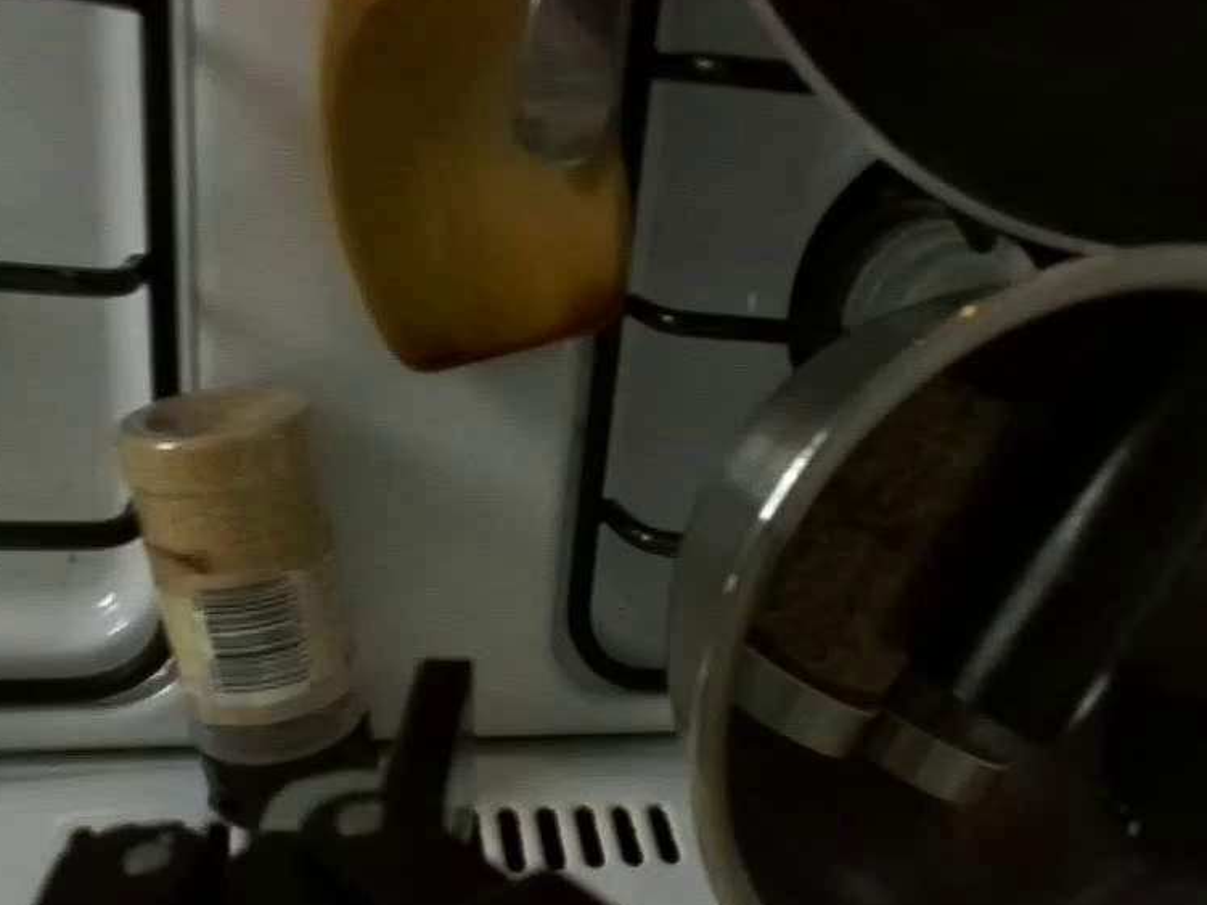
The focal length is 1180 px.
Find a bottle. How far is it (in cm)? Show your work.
Pixel: (251, 587)
Edges: (202, 390), (298, 761)
Apparent size = sqrt((298 - 202)**2 + (761 - 390)**2) = 383 px
Real size ~ 9.1 cm
Depth = focal length * real size / apparent size = 1180 * 9.1 / 383 = 28.0 cm
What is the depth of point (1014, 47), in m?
0.261
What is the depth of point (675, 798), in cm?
34.1
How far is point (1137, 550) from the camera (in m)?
0.252
